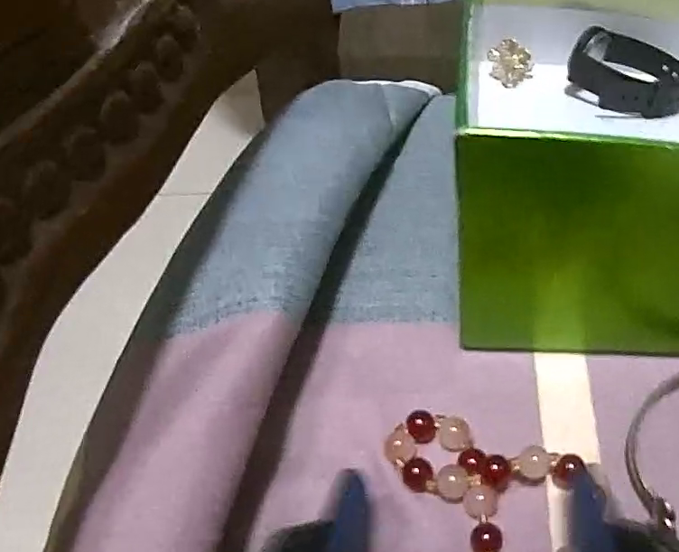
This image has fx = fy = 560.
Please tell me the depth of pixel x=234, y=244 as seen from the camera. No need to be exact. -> It's roughly 16 centimetres from the lens.
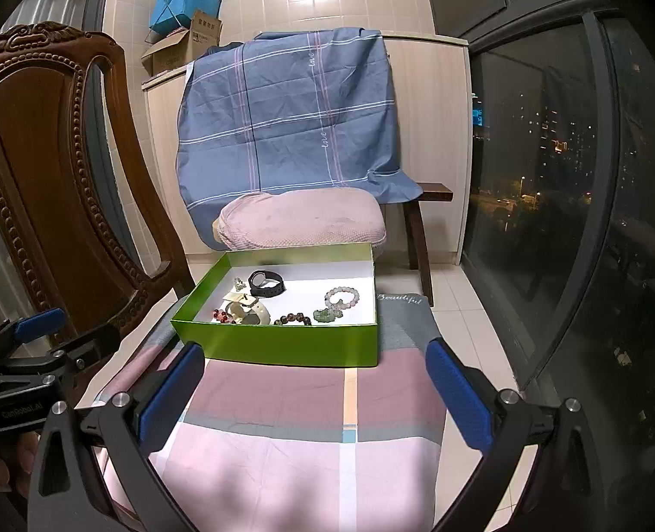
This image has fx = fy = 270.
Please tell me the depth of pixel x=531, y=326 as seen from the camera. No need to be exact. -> It's roughly 65 centimetres from the lens.
